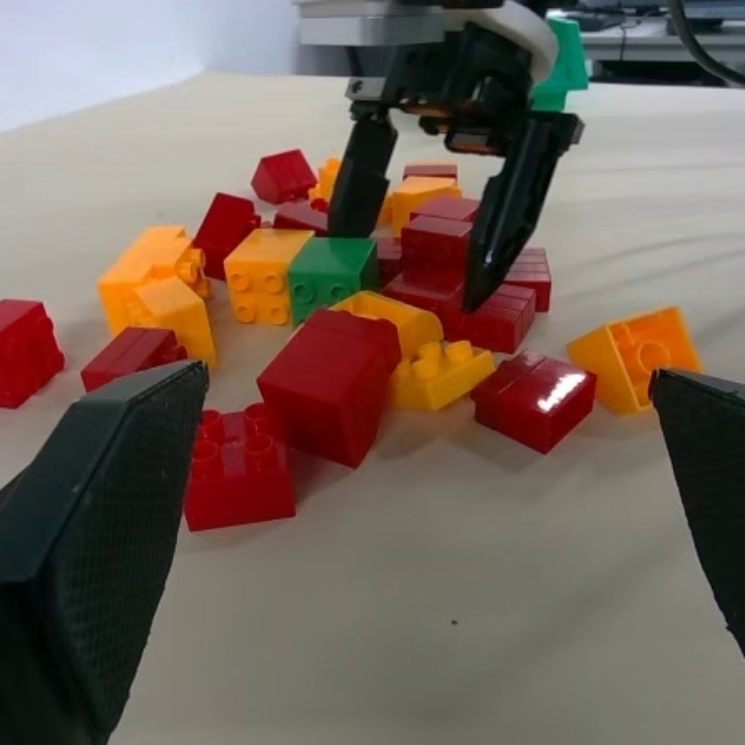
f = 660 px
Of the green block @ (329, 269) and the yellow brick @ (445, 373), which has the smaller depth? yellow brick
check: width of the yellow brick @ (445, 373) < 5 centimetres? yes
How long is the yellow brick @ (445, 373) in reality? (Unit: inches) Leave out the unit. 1.4
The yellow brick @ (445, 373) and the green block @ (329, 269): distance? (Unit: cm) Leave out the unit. 8.0
